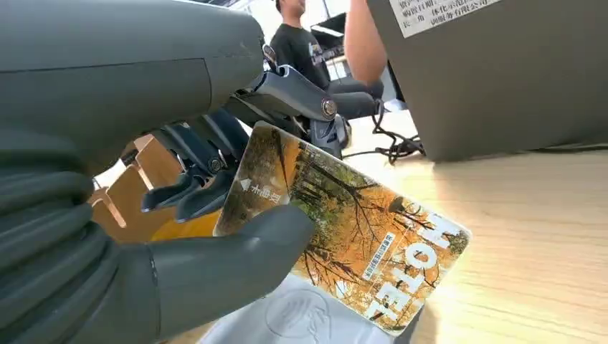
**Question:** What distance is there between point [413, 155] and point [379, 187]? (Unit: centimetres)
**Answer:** approximately 19.8 centimetres

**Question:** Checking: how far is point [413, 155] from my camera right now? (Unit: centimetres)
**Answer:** approximately 32.1 centimetres

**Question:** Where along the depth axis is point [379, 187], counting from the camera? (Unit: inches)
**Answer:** approximately 5.5 inches

